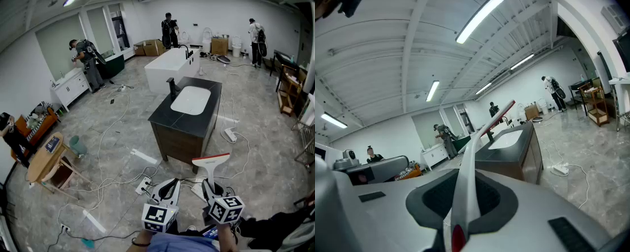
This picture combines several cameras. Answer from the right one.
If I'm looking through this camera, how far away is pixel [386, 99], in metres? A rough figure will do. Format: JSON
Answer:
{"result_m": 2.0}
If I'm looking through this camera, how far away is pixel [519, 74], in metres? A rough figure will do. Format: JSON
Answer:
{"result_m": 4.1}
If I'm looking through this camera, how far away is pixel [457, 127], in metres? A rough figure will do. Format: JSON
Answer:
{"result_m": 5.1}
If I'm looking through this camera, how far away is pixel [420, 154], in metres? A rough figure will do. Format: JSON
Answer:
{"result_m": 3.3}
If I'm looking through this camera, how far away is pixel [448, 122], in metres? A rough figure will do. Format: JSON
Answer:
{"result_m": 4.7}
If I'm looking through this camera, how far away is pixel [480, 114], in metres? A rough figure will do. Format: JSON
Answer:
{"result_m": 6.3}
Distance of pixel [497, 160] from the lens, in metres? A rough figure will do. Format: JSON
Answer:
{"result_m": 0.6}
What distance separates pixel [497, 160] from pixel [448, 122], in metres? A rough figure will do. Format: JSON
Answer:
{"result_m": 4.4}
